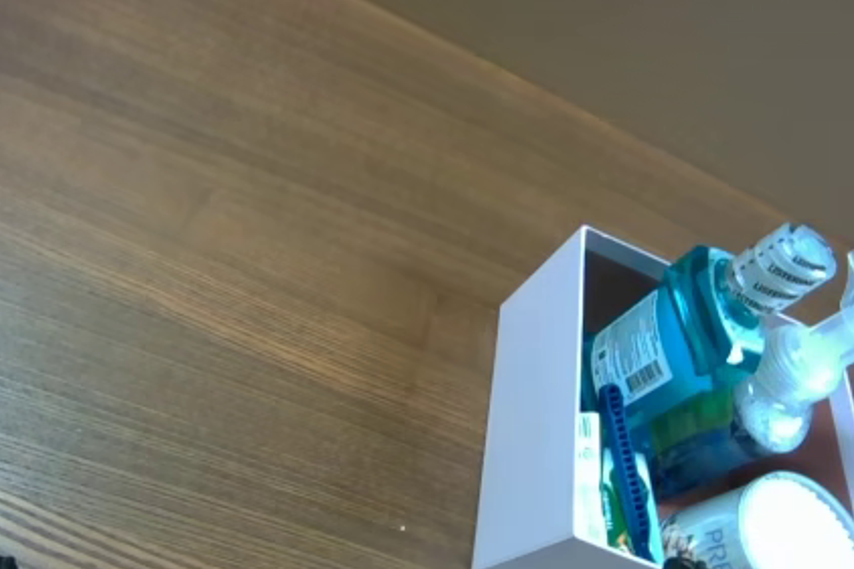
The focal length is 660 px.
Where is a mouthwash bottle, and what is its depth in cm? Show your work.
Pixel: (678, 347)
Opposite edges: (624, 398), (812, 229)
Apparent size = sqrt((812 - 624)**2 + (398 - 229)**2) = 253 px
Actual size ~ 12.3 cm
Depth = focal length * actual size / apparent size = 660 * 12.3 / 253 = 32.1 cm
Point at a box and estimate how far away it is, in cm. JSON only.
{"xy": [535, 456], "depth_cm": 33.4}
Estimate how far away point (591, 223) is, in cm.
53.4
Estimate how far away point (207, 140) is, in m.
0.441
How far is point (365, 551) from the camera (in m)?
0.344
